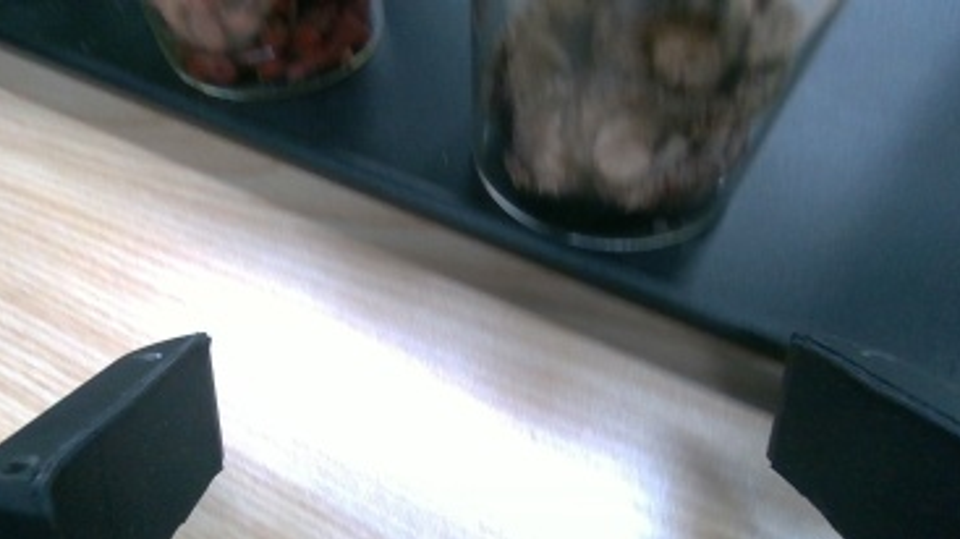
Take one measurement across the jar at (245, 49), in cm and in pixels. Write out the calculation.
Actual size ~ 5.6 cm
Edge pixels: (163, 49), (372, 49)
Size in the image = 372 - 163 = 209 px
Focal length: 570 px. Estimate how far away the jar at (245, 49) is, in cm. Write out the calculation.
Distance from the camera = focal length * actual size / size in the image = 570 * 5.6 / 209 = 15.3 cm
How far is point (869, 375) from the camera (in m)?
0.069
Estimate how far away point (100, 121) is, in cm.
16.9
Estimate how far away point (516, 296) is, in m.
0.132
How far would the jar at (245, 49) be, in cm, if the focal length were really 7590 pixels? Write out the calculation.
Distance from the camera = focal length * actual size / size in the image = 7590 * 5.6 / 209 = 203.4 cm
